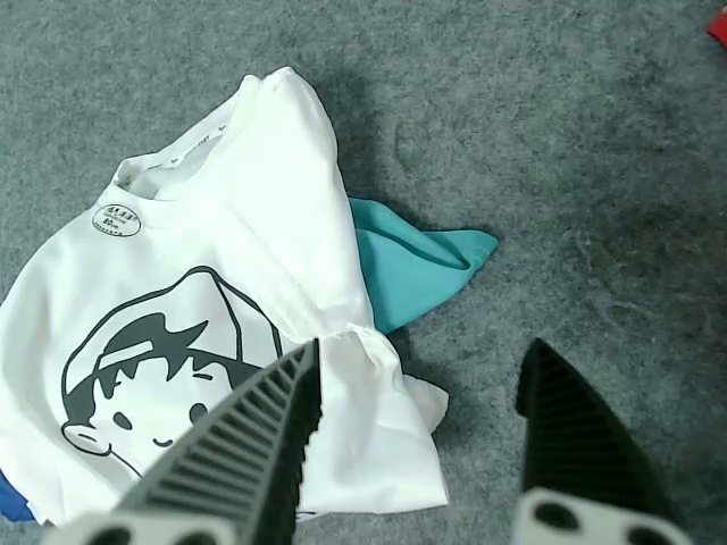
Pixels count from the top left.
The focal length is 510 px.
The real-world distance between point <193, 293> and the white shirt at <183, 329> is approximately 2.2 centimeters.
When point <309, 63> and point <193, 293> are compared by distance to the camera, the closer is point <193, 293>.
The image puts the teal shirt at <415, 267> at a depth of 27.8 centimeters.
The image puts the white shirt at <183, 329> at a depth of 26.6 centimeters.
